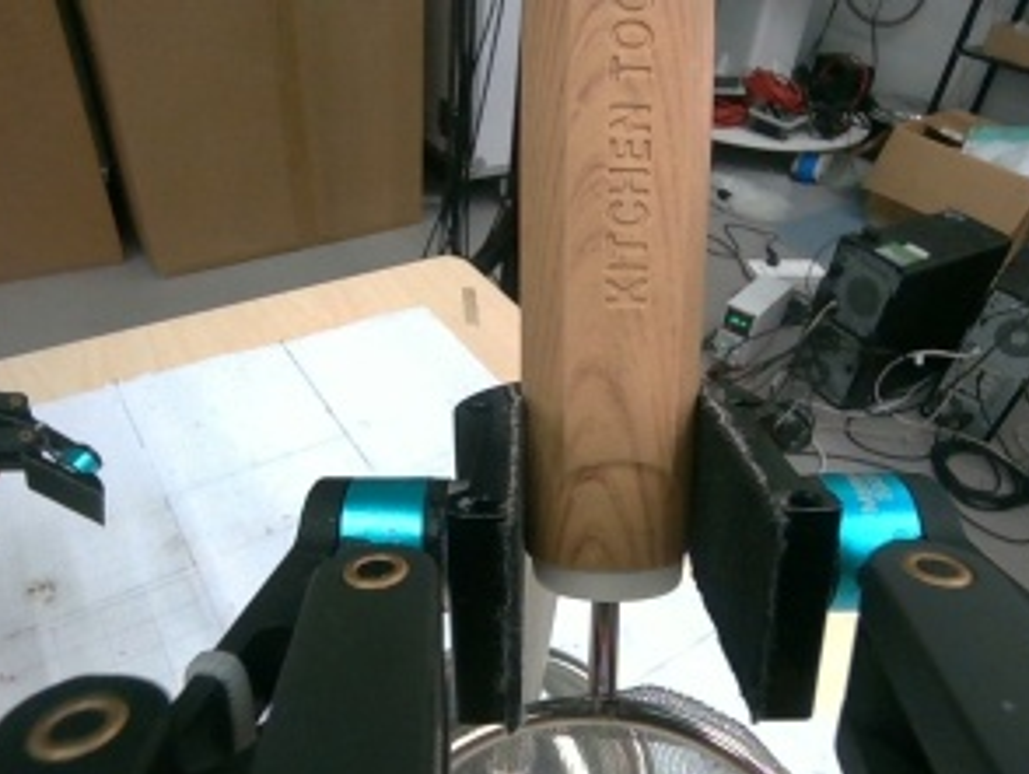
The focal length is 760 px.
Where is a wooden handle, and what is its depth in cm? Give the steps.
Location: (617, 54)
Endpoints: (523, 301), (701, 301)
Size in the image = 701 - 523 = 178 px
Real size: about 2.2 cm
Distance from the camera = focal length * real size / size in the image = 760 * 2.2 / 178 = 9.4 cm
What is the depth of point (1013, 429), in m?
1.737
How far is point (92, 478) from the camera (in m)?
0.333
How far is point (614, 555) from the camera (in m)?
0.094
